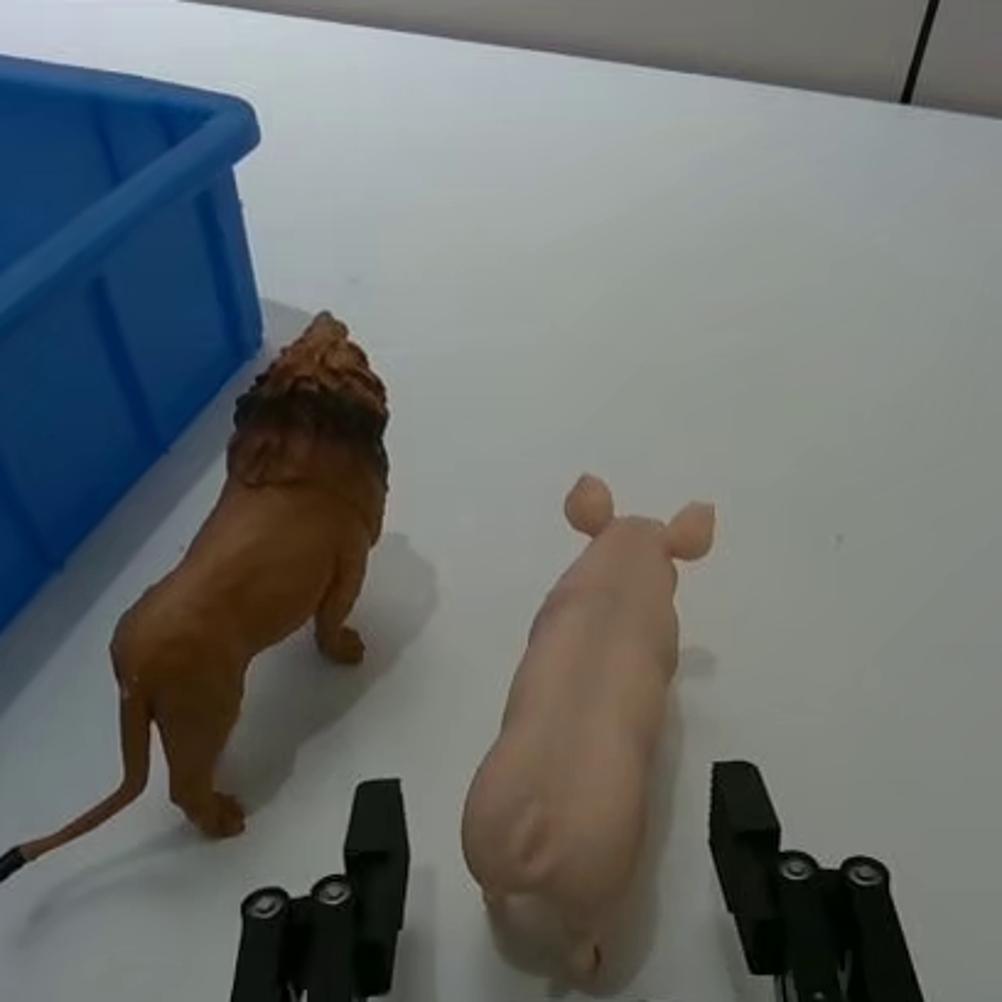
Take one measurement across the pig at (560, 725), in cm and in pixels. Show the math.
Physical size ≈ 2.8 cm
Endpoints: (504, 713), (658, 747)
Size in pixels = √((658 − 504)² + (747 − 713)²) = 158 px
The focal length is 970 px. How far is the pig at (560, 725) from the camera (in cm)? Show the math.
Depth = focal length × physical size / size in pixels = 970 × 2.8 / 158 = 17.2 cm
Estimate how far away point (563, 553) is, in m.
0.253
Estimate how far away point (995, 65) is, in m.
0.423
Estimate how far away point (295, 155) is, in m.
0.399
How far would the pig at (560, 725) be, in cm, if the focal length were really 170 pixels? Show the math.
Depth = focal length × physical size / size in pixels = 170 × 2.8 / 158 = 3.0 cm
